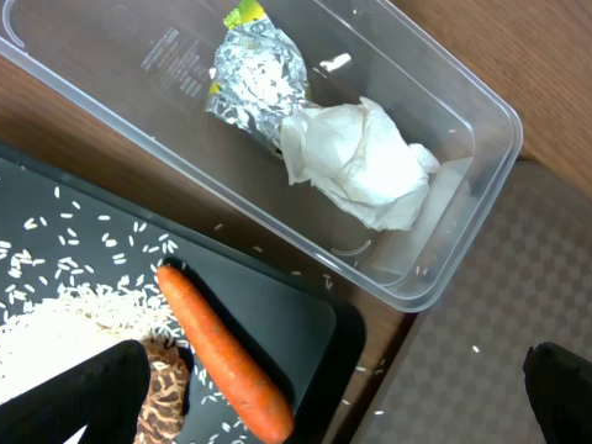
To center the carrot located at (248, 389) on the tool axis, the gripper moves 0.058 m left and 0.134 m down.
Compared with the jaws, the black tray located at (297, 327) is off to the left.
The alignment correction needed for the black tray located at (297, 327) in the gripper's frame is 0.030 m left and 0.123 m down.
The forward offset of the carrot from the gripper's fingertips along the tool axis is 0.110 m.
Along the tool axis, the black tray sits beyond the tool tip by 0.154 m.
